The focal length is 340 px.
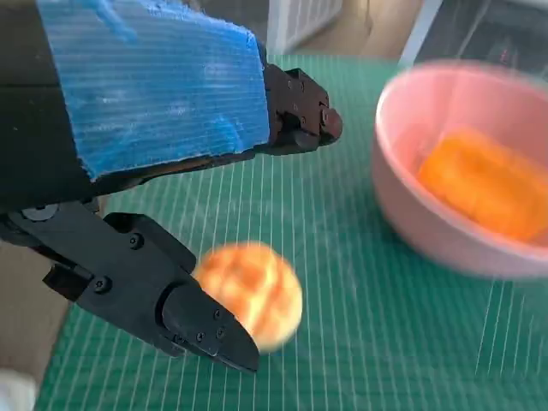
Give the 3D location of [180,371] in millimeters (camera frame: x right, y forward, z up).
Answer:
(-62, 223, -109)

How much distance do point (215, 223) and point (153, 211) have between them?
0.055 meters

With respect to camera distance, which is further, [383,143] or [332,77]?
[332,77]

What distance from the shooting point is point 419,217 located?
0.217 meters

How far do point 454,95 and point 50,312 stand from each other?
14.79 inches

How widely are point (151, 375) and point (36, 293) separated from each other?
0.106 m

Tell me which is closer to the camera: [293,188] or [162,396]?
[162,396]

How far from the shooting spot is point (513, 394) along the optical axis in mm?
235

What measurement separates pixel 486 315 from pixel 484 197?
9.5 cm

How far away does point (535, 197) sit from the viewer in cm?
26.9

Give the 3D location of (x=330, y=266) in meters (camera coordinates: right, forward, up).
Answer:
(0.047, 0.278, -0.049)

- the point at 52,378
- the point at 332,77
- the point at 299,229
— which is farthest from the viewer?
the point at 332,77

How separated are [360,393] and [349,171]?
0.656 ft

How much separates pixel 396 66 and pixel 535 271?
13.84 inches

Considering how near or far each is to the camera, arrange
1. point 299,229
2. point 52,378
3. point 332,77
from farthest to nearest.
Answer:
point 332,77 > point 299,229 > point 52,378

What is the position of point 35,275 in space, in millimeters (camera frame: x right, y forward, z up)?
(-177, 248, -51)

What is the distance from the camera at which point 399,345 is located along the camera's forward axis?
0.247m

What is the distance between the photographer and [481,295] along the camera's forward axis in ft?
0.904

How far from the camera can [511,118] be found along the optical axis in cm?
30.7

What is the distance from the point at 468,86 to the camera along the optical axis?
0.304 meters

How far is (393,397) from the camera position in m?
0.226

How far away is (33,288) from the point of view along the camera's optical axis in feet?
0.797

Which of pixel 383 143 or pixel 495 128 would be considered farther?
pixel 495 128
